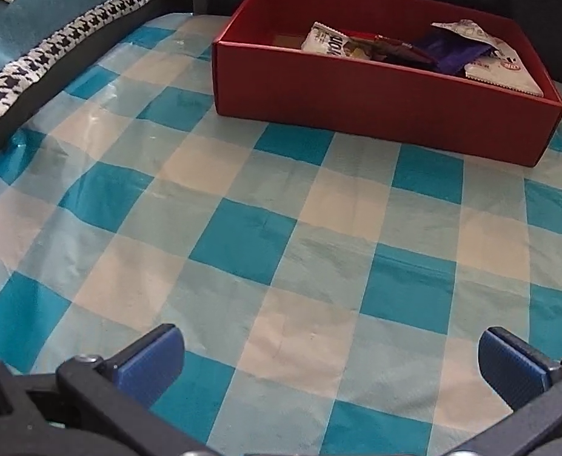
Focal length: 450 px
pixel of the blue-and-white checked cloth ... <266, 228>
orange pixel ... Not visible
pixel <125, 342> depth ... 10 inches
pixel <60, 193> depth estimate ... 12 inches
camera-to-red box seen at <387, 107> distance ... 13 inches
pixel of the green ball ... Not in view
